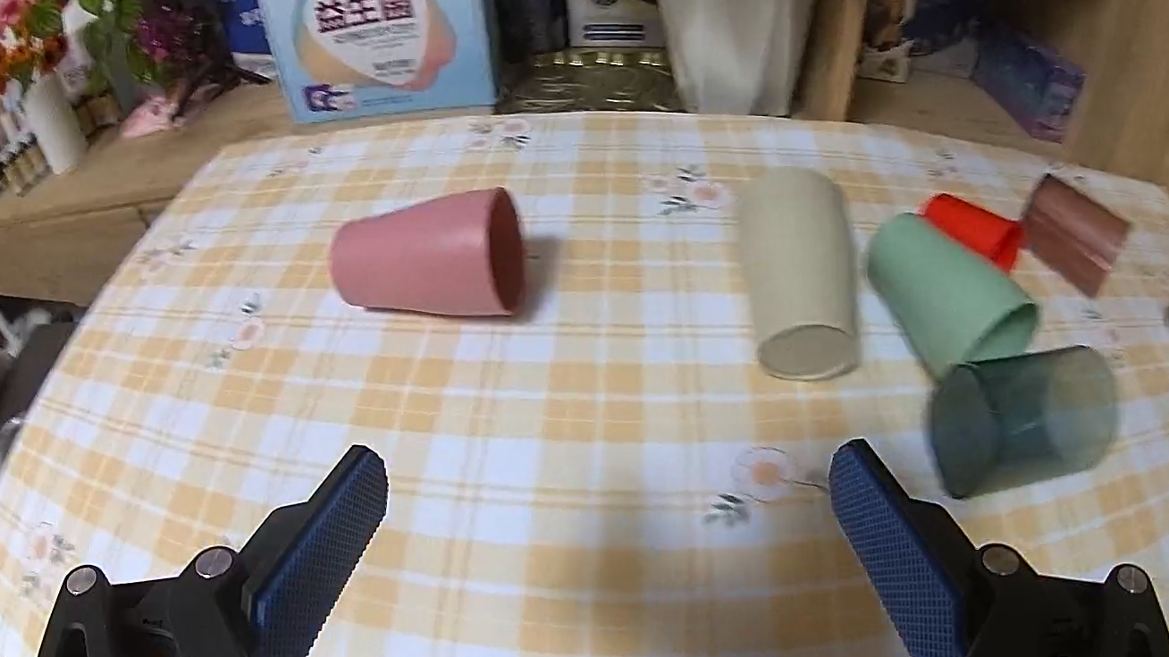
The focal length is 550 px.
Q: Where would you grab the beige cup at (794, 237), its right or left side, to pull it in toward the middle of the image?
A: left
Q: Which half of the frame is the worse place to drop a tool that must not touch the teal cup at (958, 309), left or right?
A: right
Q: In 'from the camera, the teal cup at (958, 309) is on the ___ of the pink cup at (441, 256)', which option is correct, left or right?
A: right
